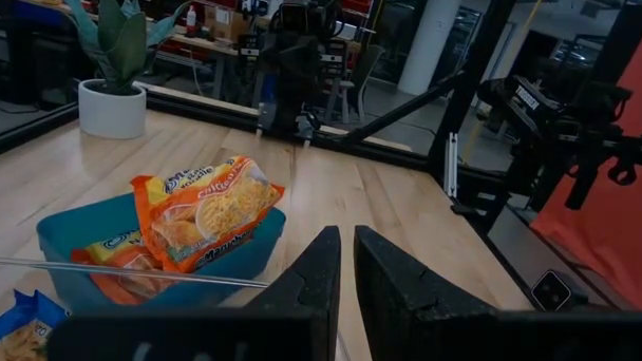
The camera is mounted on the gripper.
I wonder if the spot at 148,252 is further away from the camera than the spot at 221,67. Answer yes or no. no
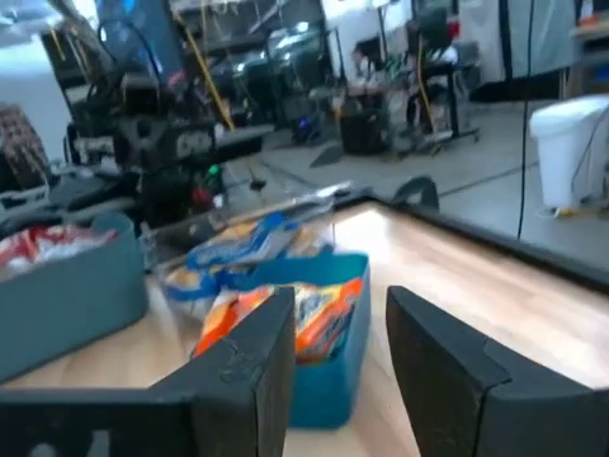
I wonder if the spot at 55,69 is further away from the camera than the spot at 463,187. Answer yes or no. yes
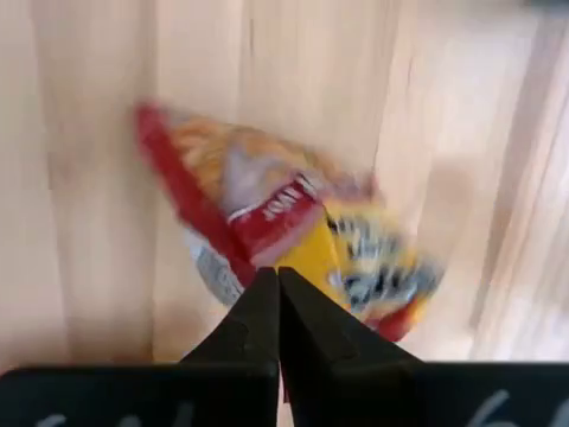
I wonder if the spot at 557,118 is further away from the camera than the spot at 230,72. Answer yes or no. yes
